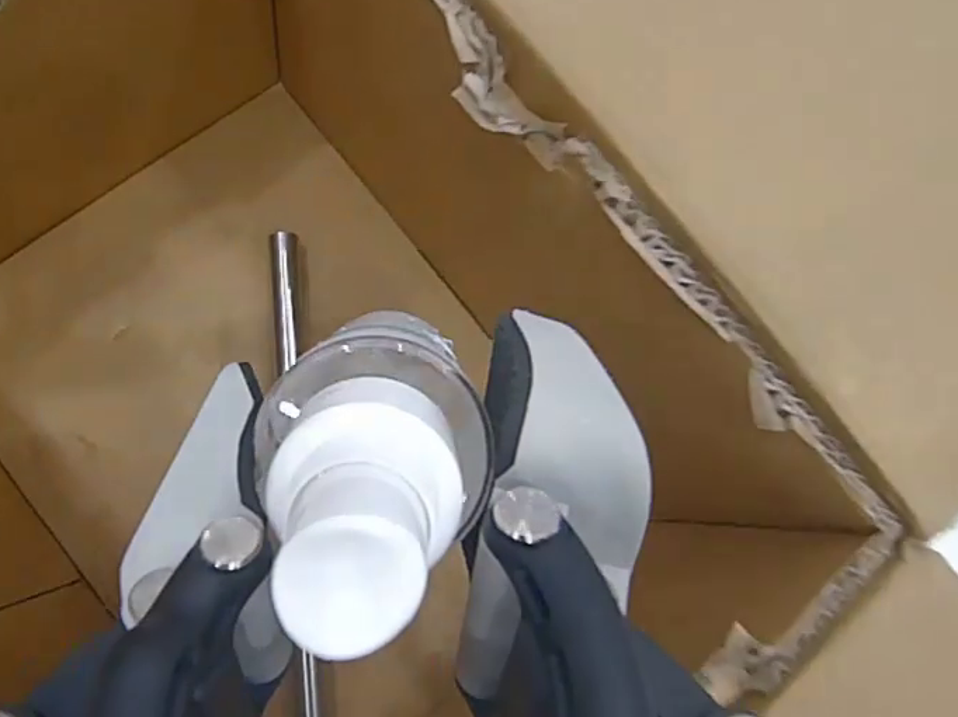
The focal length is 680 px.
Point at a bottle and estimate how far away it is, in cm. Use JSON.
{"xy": [372, 445], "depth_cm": 8.4}
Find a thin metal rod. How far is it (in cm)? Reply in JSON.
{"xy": [285, 254], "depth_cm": 32.5}
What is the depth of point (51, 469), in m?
0.30
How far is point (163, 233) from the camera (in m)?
0.33
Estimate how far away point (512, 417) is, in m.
0.10
